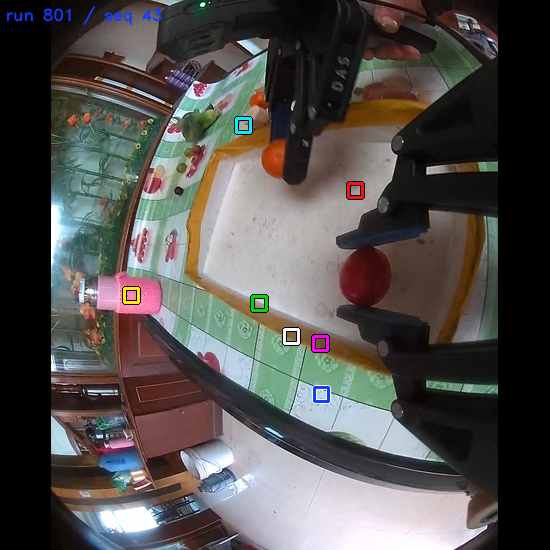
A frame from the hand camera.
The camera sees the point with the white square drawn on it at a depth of 14.6 cm.
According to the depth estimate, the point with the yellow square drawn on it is 32.7 cm from the camera.
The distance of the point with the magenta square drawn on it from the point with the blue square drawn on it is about 6.3 cm.
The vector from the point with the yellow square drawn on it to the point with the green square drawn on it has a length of 29.8 cm.
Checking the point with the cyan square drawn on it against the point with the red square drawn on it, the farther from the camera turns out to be the point with the cyan square drawn on it.
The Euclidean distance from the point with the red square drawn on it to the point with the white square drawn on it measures 13.4 cm.
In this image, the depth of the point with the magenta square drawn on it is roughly 14.2 cm.
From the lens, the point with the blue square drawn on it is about 16.7 cm away.
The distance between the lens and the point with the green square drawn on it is 21.0 cm.
